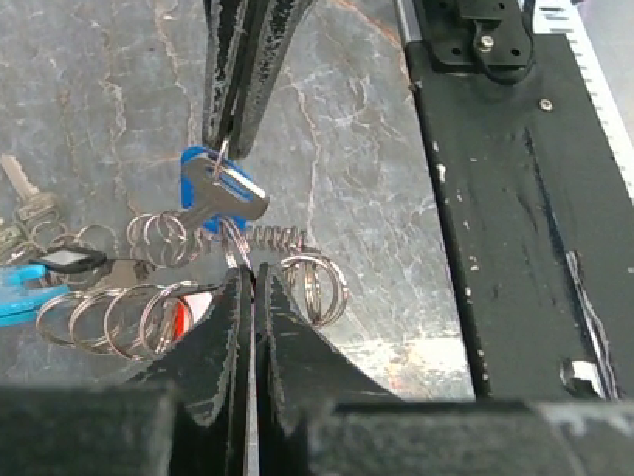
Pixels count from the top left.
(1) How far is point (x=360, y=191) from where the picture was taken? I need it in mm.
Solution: approx. 343 mm
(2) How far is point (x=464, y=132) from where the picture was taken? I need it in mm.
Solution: approx. 370 mm
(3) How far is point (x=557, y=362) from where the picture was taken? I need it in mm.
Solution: approx. 321 mm
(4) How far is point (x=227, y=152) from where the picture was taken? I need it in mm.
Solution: approx. 143 mm
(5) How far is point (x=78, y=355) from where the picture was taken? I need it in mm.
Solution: approx. 279 mm
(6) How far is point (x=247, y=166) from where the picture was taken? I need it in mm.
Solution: approx. 336 mm
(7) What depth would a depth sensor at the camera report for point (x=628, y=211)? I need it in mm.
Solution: approx. 363 mm
